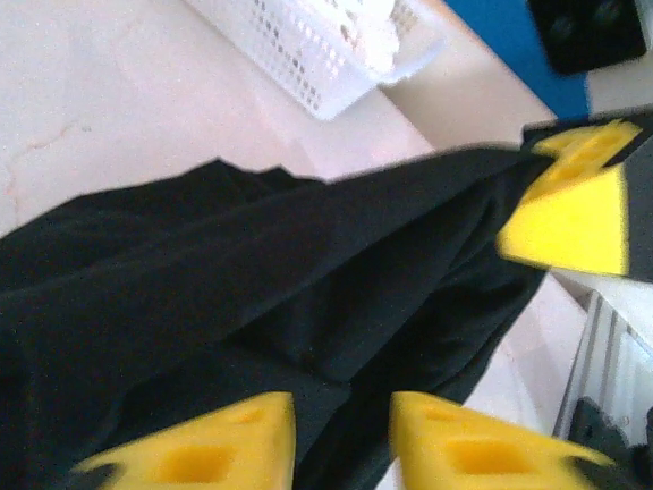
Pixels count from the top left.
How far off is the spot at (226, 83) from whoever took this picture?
469 mm
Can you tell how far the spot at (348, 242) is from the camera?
112 mm
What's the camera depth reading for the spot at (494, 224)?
138 mm
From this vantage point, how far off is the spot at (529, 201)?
139 mm
